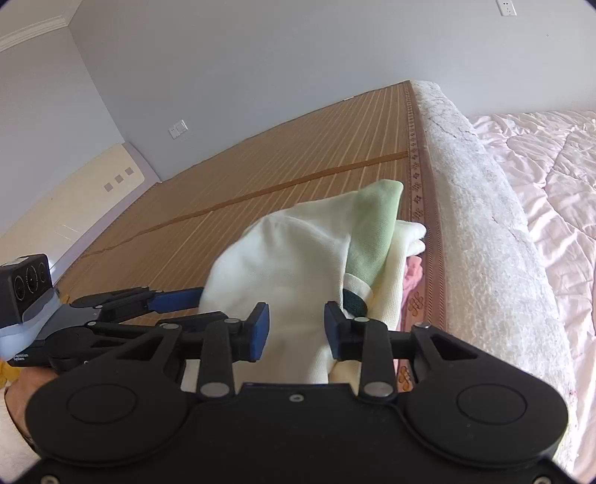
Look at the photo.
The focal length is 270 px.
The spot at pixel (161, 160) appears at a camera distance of 194 centimeters.
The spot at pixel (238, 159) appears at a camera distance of 103 centimeters.
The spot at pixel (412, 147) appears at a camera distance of 42 centimeters.
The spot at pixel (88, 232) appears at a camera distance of 151 centimeters.
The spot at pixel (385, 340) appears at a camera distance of 8 centimeters.
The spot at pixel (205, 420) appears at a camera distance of 5 centimeters.
